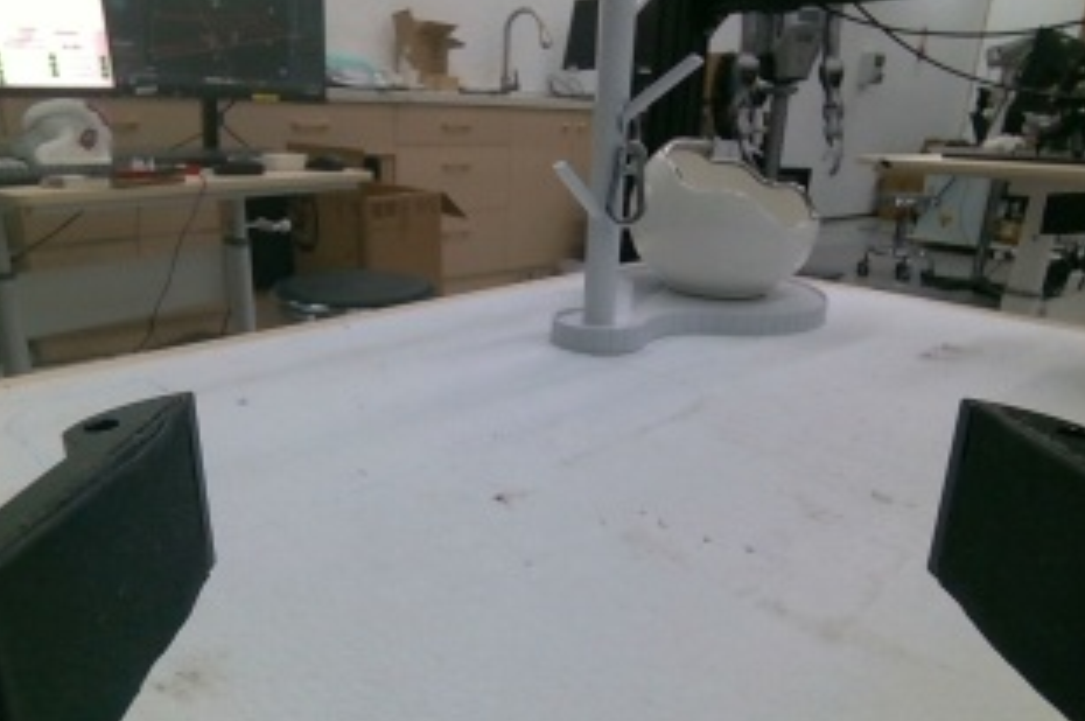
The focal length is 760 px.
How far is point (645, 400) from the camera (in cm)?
38.8
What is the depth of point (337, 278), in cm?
155.4
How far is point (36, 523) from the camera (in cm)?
6.4
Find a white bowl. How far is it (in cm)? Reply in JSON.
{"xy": [726, 225], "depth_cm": 50.8}
